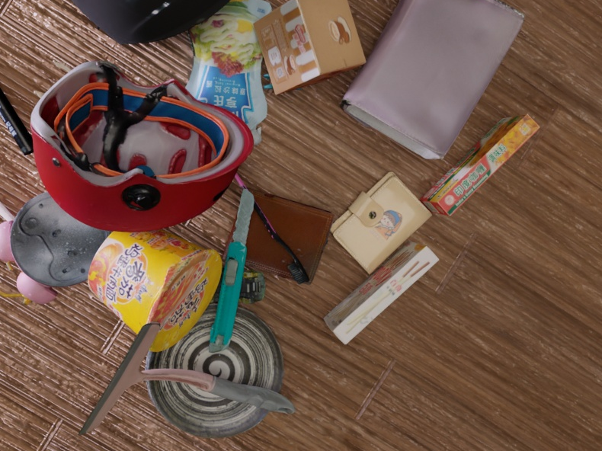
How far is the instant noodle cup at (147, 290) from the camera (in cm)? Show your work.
Edge pixels: (111, 232), (199, 318)
Actual span ≈ 14.7 cm
Apparent span = √((199 − 111)² + (318 − 232)²) = 123 px
Focal length ≈ 700 px
Distance from the camera = focal length × actual span / apparent span = 700 × 14.7 / 123 = 83.7 cm
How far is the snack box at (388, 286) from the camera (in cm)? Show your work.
Edge pixels: (333, 333), (428, 247)
Actual span ≈ 16.3 cm
Apparent span = √((428 − 333)² + (333 − 247)²) = 128 px
Distance from the camera = focal length × actual span / apparent span = 700 × 16.3 / 128 = 89.1 cm
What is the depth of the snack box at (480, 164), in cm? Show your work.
Edge pixels: (431, 211), (529, 115)
Actual span ≈ 17.3 cm
Apparent span = √((529 − 431)² + (211 − 115)²) = 137 px
Distance from the camera = focal length × actual span / apparent span = 700 × 17.3 / 137 = 88.4 cm
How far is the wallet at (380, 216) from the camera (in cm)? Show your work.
Edge pixels: (346, 251), (410, 191)
Actual span ≈ 11.5 cm
Apparent span = √((410 − 346)² + (251 − 191)²) = 88 px
Distance from the camera = focal length × actual span / apparent span = 700 × 11.5 / 88 = 91.5 cm
